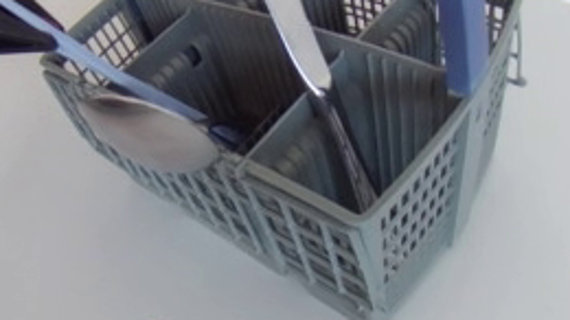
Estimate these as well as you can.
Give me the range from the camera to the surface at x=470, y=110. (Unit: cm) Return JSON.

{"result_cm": 17.4}

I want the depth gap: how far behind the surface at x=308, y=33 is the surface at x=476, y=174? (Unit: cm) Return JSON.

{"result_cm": 5.4}

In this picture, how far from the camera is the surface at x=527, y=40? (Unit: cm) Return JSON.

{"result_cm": 35.6}

